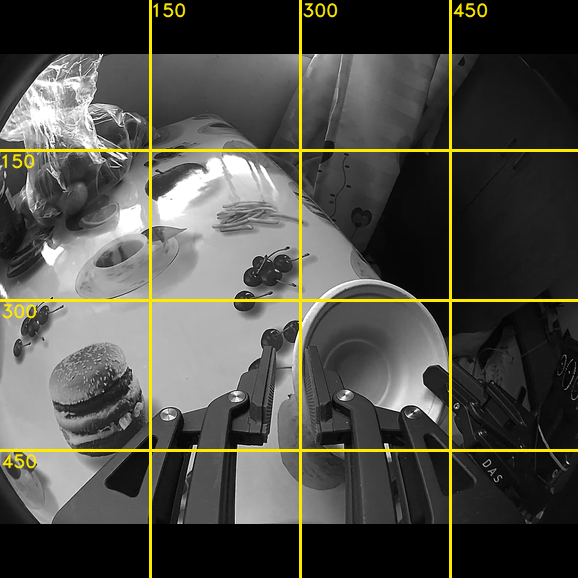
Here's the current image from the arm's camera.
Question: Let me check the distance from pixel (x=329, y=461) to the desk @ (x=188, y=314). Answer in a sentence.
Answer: The distance separating pixel (x=329, y=461) and the desk @ (x=188, y=314) is roughly 16.1 cm.

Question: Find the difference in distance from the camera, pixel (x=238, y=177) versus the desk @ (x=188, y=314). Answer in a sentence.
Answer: The depth of pixel (x=238, y=177) minus the depth of the desk @ (x=188, y=314) comes out to 8.2 cm.

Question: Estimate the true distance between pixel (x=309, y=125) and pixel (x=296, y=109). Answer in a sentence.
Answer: The vector from pixel (x=309, y=125) to pixel (x=296, y=109) has a length of 5.5 cm.

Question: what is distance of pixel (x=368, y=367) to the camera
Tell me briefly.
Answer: The distance from the camera to pixel (x=368, y=367) is 17.4 cm.

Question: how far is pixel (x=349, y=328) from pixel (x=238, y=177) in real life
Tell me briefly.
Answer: Pixel (x=238, y=177) and pixel (x=349, y=328) sit about 21.8 cm from each other.

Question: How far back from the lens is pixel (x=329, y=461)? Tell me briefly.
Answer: The camera sees pixel (x=329, y=461) at a depth of 13.8 cm.

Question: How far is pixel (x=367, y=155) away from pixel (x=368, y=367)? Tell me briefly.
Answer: The 3D distance between pixel (x=367, y=155) and pixel (x=368, y=367) comes to 34.5 cm.

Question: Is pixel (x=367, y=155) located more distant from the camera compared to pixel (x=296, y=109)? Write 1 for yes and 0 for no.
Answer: 0

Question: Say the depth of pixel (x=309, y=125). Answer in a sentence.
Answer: The estimated depth of pixel (x=309, y=125) from the camera is 41.7 cm.

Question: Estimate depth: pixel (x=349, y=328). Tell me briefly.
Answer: From the lens, pixel (x=349, y=328) is about 17.0 cm away.

